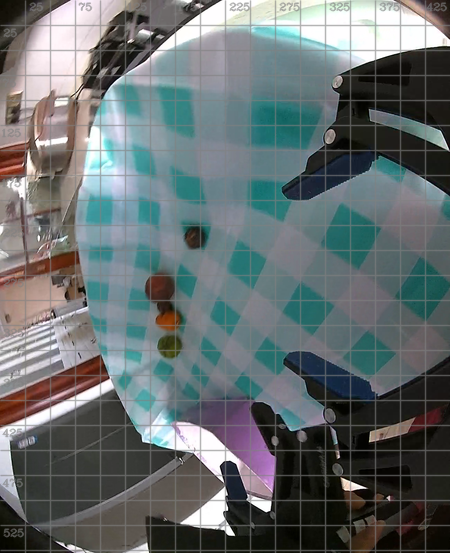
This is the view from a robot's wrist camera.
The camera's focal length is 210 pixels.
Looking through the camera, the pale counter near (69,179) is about 66.5 cm away.
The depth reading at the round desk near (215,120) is 15.5 cm.
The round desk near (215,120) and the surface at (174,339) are 46.8 cm apart.
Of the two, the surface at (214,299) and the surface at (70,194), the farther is the surface at (70,194).
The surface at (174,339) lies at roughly 49.4 cm from the camera.
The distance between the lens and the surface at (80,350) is 143.4 cm.
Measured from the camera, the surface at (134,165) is 31.2 cm away.
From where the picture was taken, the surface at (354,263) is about 21.8 cm away.
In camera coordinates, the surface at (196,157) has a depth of 20.7 cm.
